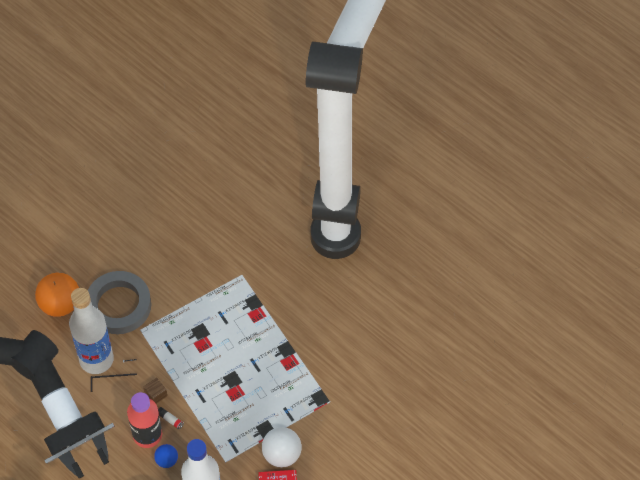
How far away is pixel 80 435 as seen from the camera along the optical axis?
2.592 metres

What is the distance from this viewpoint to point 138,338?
9.559 feet

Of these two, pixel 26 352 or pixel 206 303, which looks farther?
pixel 206 303

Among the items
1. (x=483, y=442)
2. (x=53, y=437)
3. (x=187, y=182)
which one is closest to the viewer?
(x=53, y=437)

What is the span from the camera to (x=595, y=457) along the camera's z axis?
280.1 cm

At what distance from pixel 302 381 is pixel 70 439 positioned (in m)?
0.462

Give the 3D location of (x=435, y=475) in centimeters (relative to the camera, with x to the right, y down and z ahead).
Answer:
(19.5, 39.7, 278.4)

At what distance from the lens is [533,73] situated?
3.206 metres

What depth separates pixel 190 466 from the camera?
102.27 inches

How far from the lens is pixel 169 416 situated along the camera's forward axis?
2.822 metres

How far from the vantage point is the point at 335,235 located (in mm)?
2957

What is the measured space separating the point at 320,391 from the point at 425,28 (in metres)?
0.815

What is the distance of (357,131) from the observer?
3137 millimetres

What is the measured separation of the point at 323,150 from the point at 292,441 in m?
0.487

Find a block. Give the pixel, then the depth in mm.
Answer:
(155, 390), 2831 mm

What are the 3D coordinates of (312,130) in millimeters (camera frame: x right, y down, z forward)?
(-14, -208, 3138)

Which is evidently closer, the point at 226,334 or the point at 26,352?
the point at 26,352

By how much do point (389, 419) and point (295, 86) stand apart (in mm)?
719
